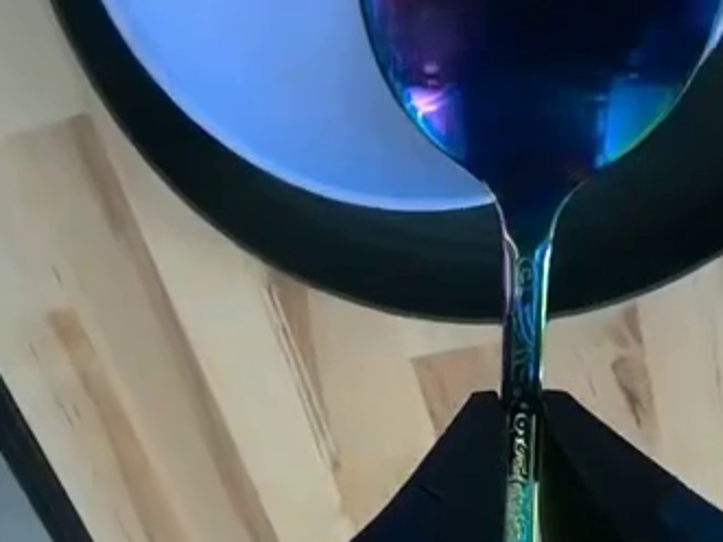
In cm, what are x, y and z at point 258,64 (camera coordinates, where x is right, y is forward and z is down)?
(-2.4, 17.9, -5.0)

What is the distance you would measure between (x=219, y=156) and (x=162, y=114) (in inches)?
0.81

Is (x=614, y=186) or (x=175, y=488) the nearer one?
(x=614, y=186)

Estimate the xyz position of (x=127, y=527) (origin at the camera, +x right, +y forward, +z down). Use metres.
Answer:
(-0.109, 0.346, 0.122)

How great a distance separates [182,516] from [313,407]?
0.093 m

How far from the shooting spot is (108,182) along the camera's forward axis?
0.283 metres

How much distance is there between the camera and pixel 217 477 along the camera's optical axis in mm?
323

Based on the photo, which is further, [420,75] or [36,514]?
[36,514]

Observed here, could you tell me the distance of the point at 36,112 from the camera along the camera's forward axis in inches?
11.02

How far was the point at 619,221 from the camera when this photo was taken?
0.224m

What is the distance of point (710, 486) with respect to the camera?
263mm

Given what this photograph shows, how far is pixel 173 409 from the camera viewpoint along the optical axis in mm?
314

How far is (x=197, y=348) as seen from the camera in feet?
0.984

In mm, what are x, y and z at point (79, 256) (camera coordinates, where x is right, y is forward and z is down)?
(-110, 298, -5)

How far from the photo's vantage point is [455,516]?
0.065m

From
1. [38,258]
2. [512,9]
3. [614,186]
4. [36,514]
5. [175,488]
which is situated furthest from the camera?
[36,514]

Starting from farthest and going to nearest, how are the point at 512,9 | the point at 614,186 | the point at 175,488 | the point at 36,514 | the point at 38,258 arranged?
the point at 36,514 → the point at 175,488 → the point at 38,258 → the point at 614,186 → the point at 512,9

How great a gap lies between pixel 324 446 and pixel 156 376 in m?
0.076

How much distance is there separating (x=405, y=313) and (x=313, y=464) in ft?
0.350

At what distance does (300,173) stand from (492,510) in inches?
4.67

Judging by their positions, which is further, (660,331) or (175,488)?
(175,488)

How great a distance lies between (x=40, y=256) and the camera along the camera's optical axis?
302 millimetres

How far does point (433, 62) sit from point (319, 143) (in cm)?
8.1
